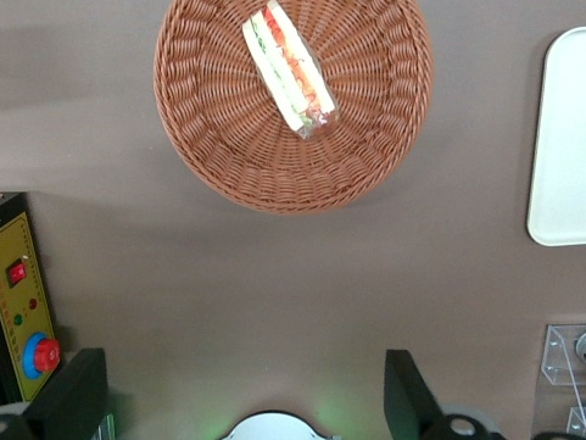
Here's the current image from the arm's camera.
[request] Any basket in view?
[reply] Yes
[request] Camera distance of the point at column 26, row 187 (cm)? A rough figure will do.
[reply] About 60 centimeters
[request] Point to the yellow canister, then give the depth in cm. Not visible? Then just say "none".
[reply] none
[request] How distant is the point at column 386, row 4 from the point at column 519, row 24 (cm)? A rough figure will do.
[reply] About 16 centimeters
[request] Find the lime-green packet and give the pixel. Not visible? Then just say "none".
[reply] none
